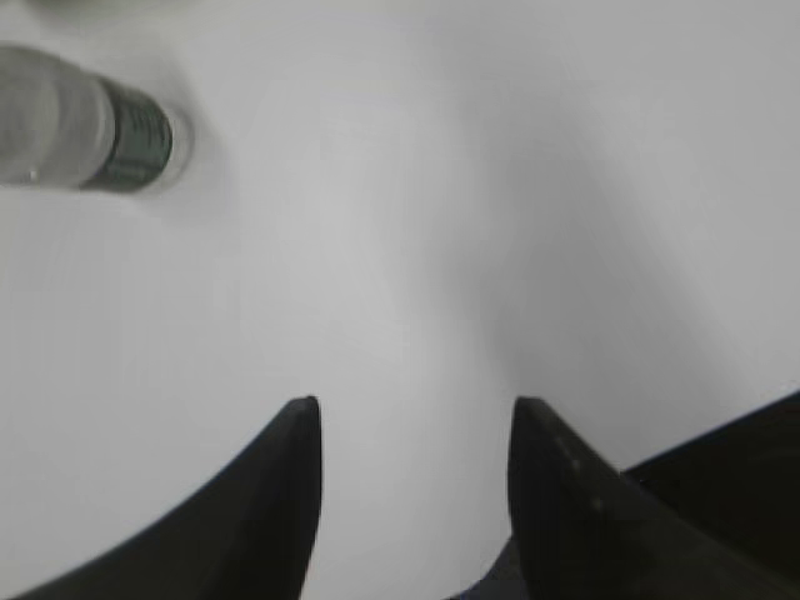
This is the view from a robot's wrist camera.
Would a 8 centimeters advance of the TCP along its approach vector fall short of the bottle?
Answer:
Yes.
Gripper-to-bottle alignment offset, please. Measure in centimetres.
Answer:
13.1 centimeters to the left, then 4.2 centimeters up.
